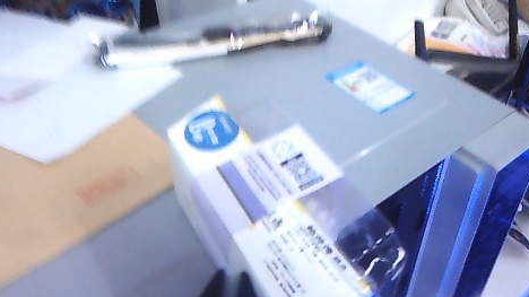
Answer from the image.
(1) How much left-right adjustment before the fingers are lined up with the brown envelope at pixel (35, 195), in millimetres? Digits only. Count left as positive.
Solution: 143
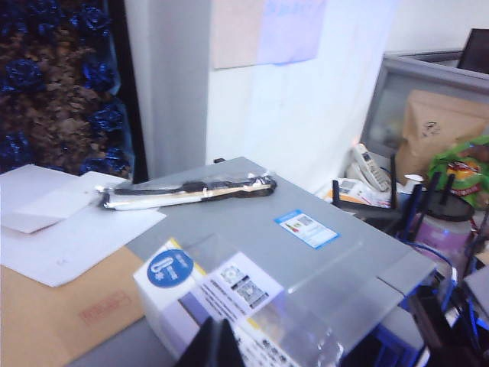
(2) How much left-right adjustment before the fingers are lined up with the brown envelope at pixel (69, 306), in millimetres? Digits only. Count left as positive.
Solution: 132
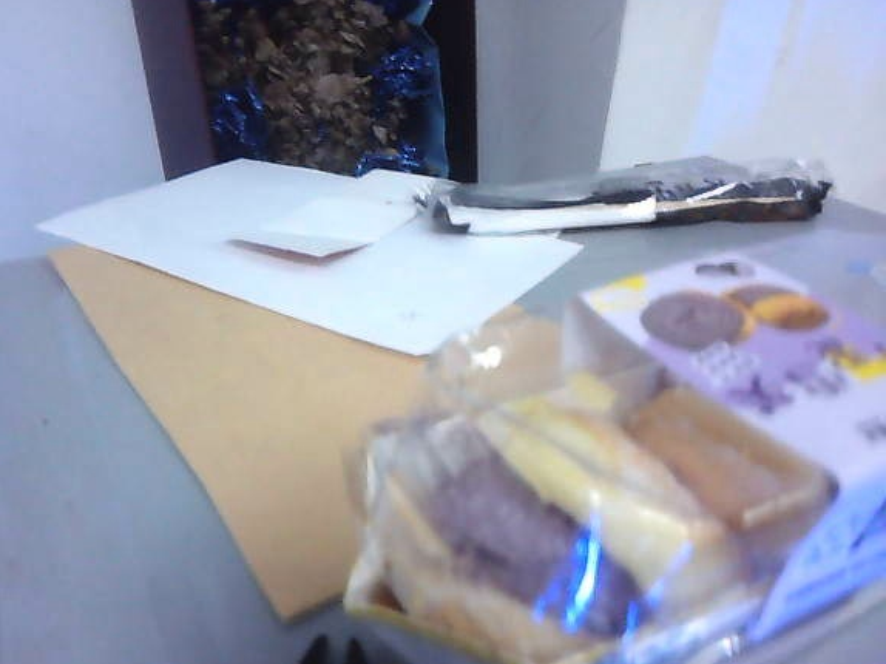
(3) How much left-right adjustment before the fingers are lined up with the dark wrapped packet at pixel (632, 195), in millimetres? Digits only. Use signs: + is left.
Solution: -123
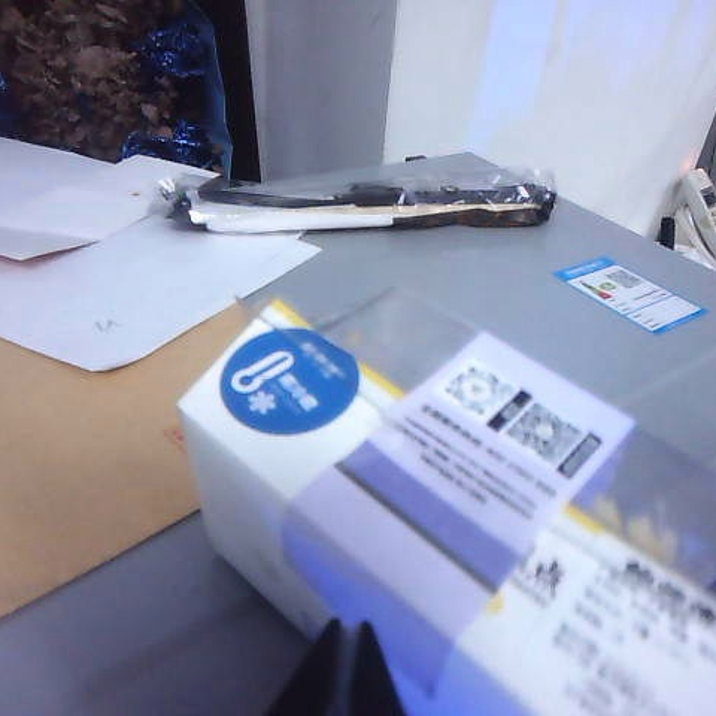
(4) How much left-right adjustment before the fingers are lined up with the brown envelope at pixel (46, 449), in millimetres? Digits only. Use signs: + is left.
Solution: 104
